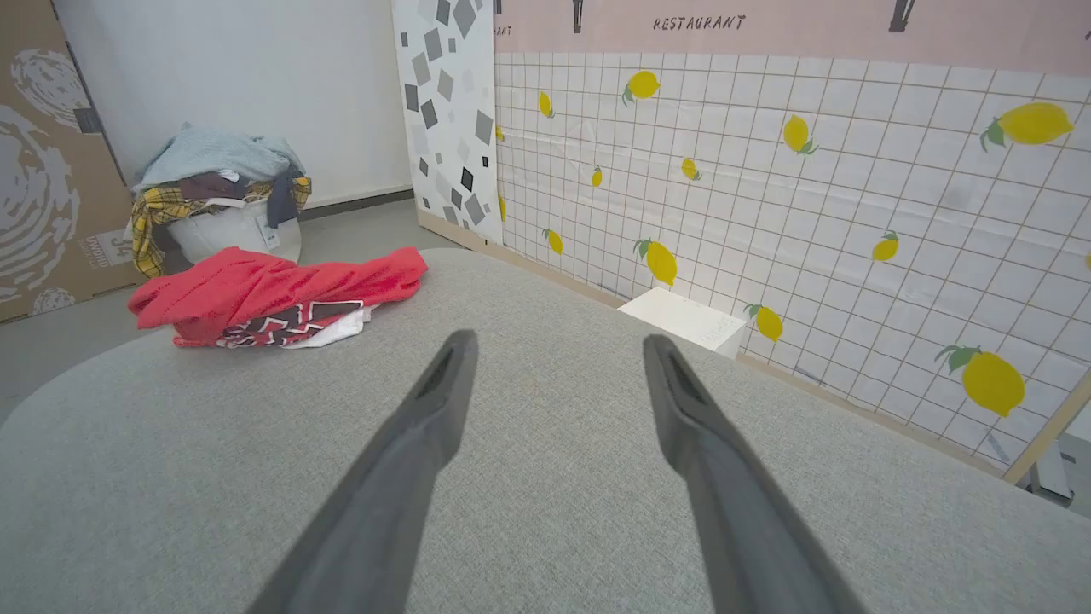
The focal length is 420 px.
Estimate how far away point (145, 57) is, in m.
1.303
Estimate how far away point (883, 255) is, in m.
0.674
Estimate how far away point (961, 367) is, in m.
0.643
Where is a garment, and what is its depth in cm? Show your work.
Pixel: (273, 294)
Edge pixels: (277, 256), (278, 344)
Size in pixels = sqrt((278 - 277)^2 + (344 - 256)^2) = 88 px
Real size: about 7.8 cm
Distance = focal length * real size / size in pixels = 420 * 7.8 / 88 = 37.2 cm
